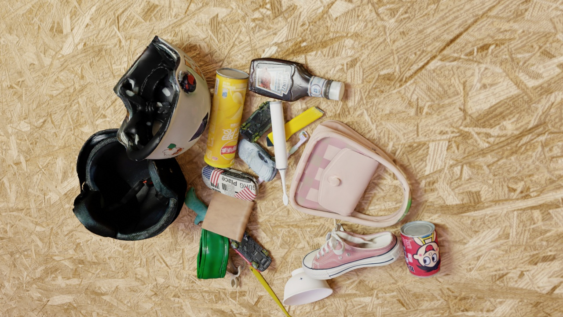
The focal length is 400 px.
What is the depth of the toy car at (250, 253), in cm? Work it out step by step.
Edges: (231, 239), (265, 269)
Real size parallel to the image plane ≈ 11.2 cm
Size in the image = sqrt((265 - 231)^2 + (269 - 239)^2) = 45 px
Depth = focal length * real size / size in the image = 400 * 11.2 / 45 = 99.6 cm
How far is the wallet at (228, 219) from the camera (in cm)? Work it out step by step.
Edges: (207, 208), (247, 222)
Real size parallel to the image plane ≈ 10.3 cm
Size in the image = sqrt((247 - 207)^2 + (222 - 208)^2) = 42 px
Depth = focal length * real size / size in the image = 400 * 10.3 / 42 = 98.1 cm
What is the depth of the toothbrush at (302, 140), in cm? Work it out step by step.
Edges: (258, 182), (307, 132)
Real size parallel to the image plane ≈ 15.6 cm
Size in the image = sqrt((307 - 258)^2 + (182 - 132)^2) = 70 px
Depth = focal length * real size / size in the image = 400 * 15.6 / 70 = 89.1 cm
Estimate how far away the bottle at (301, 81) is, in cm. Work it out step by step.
Edges: (249, 73), (344, 90)
Real size parallel to the image plane ≈ 19.4 cm
Size in the image = sqrt((344 - 249)^2 + (90 - 73)^2) = 97 px
Depth = focal length * real size / size in the image = 400 * 19.4 / 97 = 80.0 cm
